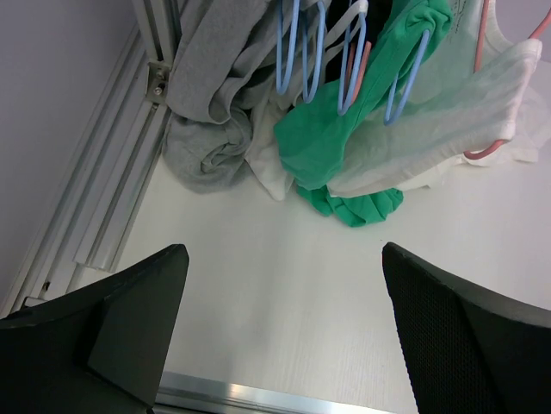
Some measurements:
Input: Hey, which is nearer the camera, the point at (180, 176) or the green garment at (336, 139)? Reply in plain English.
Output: The green garment at (336, 139), by the look of it.
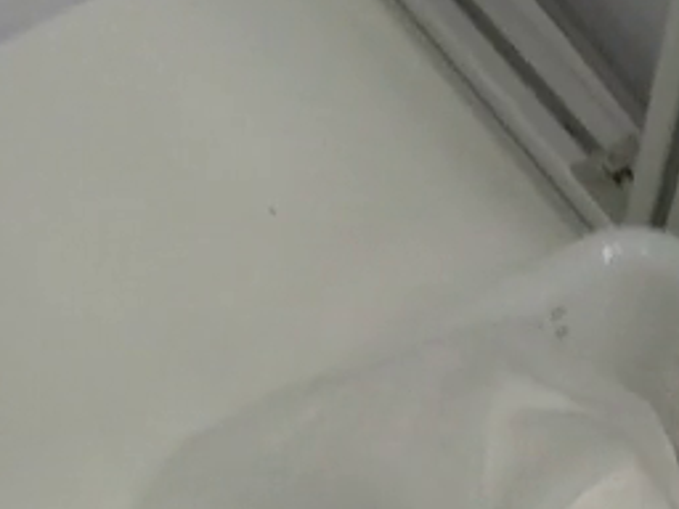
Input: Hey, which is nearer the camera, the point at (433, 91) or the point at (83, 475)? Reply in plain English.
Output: The point at (83, 475), by the look of it.
